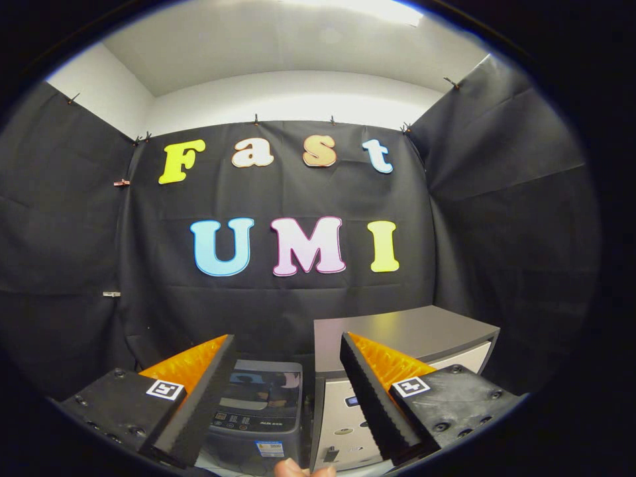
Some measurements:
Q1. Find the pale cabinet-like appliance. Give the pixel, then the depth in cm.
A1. [410, 338], 39 cm

